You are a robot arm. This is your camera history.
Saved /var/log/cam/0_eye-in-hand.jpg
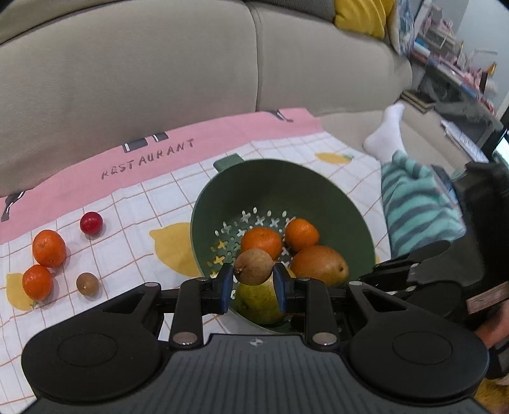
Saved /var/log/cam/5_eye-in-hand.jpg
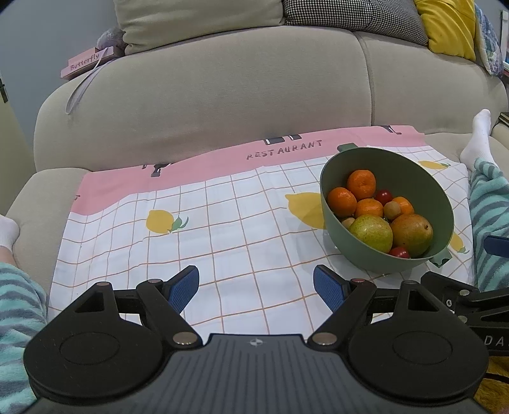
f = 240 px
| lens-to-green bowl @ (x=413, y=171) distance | 0.31 m |
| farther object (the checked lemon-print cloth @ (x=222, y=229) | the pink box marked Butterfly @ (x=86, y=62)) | the pink box marked Butterfly |
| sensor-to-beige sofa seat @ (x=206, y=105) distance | 0.49 m |
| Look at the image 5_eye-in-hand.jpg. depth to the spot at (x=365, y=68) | 0.49 m |
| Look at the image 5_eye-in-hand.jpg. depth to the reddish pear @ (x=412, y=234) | 0.25 m |
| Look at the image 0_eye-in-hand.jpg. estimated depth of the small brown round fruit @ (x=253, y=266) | 0.14 m |
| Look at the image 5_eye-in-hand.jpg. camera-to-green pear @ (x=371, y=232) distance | 0.25 m |
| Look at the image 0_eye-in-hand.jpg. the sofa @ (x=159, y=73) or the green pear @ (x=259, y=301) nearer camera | the green pear |
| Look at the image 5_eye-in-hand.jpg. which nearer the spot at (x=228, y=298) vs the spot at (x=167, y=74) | the spot at (x=228, y=298) |
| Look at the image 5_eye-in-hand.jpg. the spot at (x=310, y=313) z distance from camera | 0.25 m |
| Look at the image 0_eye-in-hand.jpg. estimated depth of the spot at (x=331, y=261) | 0.23 m |
